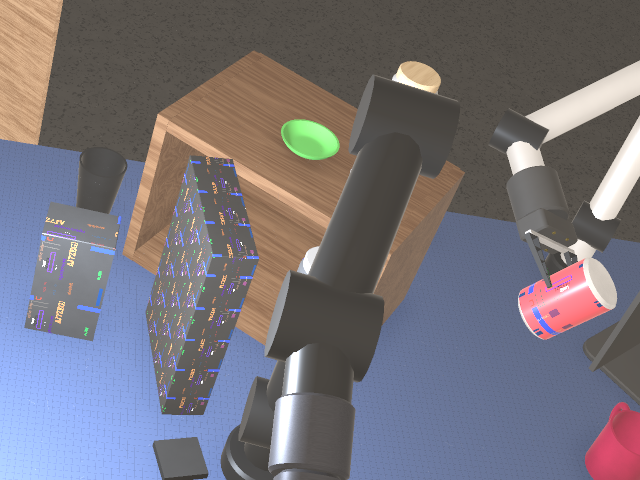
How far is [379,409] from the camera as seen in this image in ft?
5.104

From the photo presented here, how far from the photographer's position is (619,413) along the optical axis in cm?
157.3

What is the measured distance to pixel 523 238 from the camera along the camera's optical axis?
5.044 ft

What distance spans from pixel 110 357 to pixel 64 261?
15.5cm

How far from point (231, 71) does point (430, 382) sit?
20.38 inches

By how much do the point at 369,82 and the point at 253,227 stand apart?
2.153ft

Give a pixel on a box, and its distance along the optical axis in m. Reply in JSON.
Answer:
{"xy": [199, 285], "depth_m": 1.309}

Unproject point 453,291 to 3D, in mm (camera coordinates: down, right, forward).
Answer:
(80, 208, 1788)

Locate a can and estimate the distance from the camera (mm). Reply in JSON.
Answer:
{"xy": [567, 298], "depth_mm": 1476}

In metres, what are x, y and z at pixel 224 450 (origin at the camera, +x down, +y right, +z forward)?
(0.256, -0.116, 1.396)

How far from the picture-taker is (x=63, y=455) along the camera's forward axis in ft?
4.432

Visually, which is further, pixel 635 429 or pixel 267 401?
pixel 635 429

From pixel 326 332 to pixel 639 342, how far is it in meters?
0.789

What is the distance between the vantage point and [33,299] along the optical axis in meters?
1.443

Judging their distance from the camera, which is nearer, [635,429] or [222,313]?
[222,313]

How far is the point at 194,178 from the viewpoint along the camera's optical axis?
1360mm

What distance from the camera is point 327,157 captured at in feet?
4.872

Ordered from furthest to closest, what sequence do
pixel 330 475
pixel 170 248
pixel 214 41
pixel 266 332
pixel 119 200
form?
1. pixel 214 41
2. pixel 119 200
3. pixel 266 332
4. pixel 170 248
5. pixel 330 475

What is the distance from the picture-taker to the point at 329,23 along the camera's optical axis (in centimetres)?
373.7
